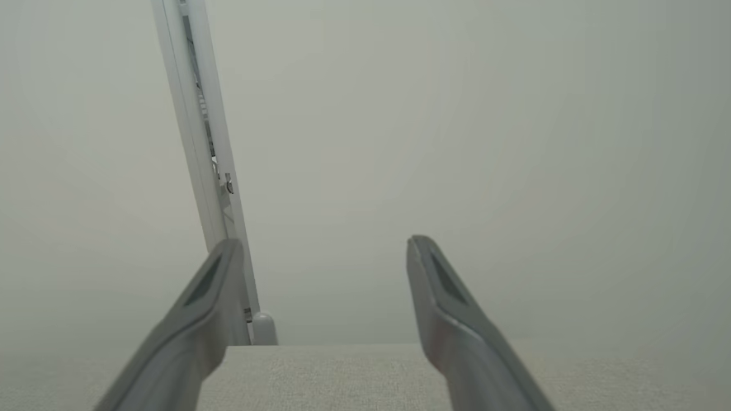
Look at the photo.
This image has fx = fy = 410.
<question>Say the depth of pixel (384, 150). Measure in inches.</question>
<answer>I'd say 23.9 in.</answer>
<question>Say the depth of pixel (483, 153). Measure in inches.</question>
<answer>I'd say 23.7 in.</answer>
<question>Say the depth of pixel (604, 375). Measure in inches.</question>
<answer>I'd say 14.4 in.</answer>
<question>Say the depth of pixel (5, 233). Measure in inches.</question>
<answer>I'd say 25.9 in.</answer>
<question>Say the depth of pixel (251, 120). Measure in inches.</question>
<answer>I'd say 23.7 in.</answer>
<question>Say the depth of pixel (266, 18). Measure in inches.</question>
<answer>I'd say 22.0 in.</answer>
